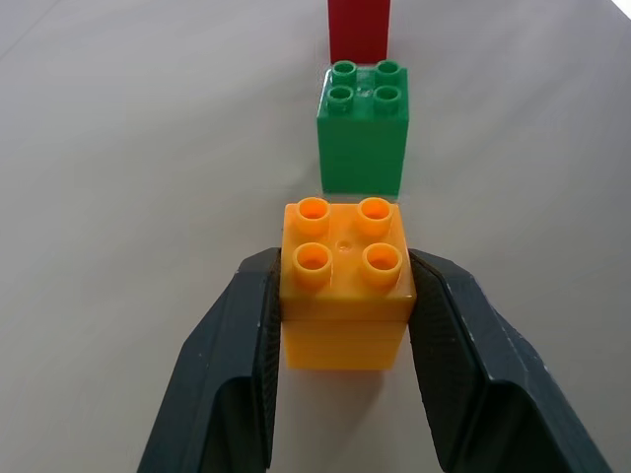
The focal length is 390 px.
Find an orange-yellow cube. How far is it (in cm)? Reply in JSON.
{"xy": [347, 283], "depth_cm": 8.7}
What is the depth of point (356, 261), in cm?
9.1
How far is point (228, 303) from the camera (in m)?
0.071
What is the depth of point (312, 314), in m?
0.090
